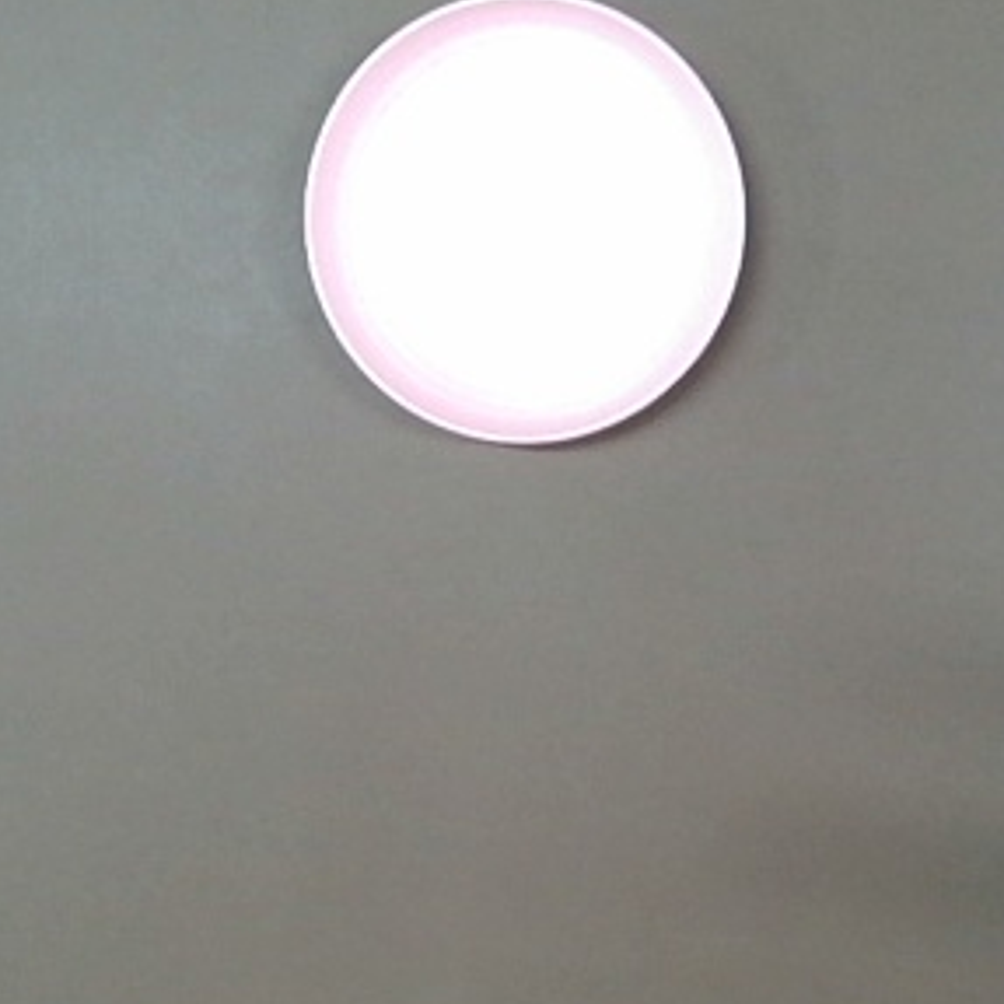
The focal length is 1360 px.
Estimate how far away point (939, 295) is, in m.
0.631
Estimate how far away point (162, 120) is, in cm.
63.4
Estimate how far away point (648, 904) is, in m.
0.675
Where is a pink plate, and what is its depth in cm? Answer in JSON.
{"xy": [522, 176], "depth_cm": 62.2}
